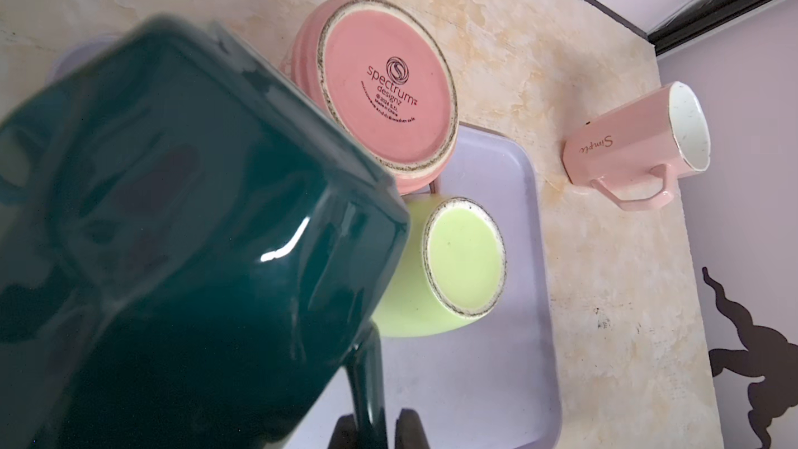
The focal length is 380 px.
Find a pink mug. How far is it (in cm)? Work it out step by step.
Location: (647, 142)
Edges: (619, 107), (664, 205)
Size in pixels = sqrt((664 - 619)^2 + (205 - 107)^2) = 108 px
Actual size ≈ 10.1 cm
Depth = focal length * actual size / size in pixels = 380 * 10.1 / 108 = 35.5 cm
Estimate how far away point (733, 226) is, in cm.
59.3
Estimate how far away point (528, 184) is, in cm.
38.3
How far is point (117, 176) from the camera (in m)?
0.06
